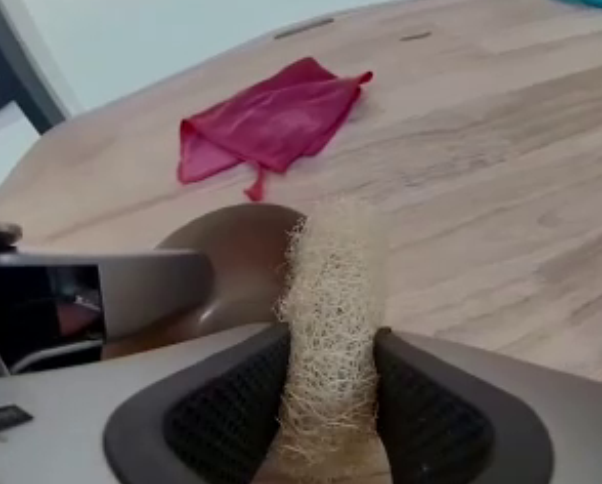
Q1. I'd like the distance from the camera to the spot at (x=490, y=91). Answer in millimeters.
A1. The camera is 218 mm from the spot at (x=490, y=91).

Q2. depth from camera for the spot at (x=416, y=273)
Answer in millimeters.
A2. 158 mm, roughly.

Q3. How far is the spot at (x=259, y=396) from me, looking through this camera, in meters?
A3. Looks like 0.099 m.

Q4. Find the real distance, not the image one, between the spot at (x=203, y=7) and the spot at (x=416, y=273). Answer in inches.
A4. 35.5 in

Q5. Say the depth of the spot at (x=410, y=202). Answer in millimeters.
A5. I'd say 184 mm.

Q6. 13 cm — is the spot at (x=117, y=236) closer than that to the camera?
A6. no

